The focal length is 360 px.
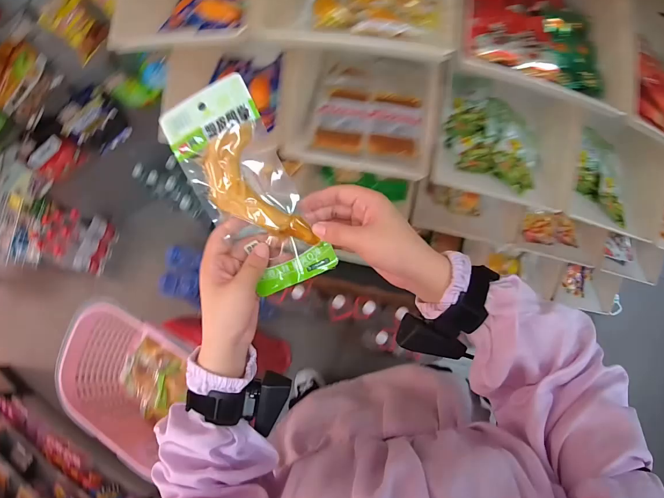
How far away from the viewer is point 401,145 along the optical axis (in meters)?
0.546

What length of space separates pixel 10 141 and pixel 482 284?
1.263m

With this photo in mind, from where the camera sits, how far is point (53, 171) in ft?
2.947

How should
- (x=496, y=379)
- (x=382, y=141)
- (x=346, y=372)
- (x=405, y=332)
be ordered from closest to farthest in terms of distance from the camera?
1. (x=496, y=379)
2. (x=405, y=332)
3. (x=382, y=141)
4. (x=346, y=372)

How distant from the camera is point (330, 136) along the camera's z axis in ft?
1.816

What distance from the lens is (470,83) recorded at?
1.797ft

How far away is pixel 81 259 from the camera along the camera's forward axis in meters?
1.289

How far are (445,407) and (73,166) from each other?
124.6 centimetres

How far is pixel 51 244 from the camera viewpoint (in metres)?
1.121

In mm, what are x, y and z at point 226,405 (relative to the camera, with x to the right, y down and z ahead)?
(-95, 147, 300)

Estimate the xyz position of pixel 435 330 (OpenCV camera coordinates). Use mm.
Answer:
(99, 77, 323)

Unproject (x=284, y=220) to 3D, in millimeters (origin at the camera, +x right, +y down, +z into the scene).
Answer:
(-43, -26, 323)

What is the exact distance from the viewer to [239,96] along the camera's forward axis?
0.943 feet

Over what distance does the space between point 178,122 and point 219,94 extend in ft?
0.155

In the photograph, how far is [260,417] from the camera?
0.329 meters

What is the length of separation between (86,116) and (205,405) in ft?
3.165

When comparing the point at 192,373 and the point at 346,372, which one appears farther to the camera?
the point at 346,372

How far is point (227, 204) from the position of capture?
12.39 inches

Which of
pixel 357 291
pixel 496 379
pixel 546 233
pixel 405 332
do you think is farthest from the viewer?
pixel 357 291

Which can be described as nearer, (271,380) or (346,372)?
(271,380)

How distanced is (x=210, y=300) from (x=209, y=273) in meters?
0.024

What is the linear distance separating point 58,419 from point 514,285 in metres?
1.832
